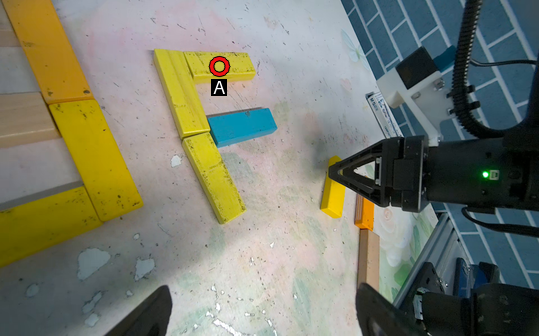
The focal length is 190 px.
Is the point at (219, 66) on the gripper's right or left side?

Left

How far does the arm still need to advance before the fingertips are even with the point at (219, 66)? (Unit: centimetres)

19.8 cm

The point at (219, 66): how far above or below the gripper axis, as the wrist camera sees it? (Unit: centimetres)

Up by 10.0 cm

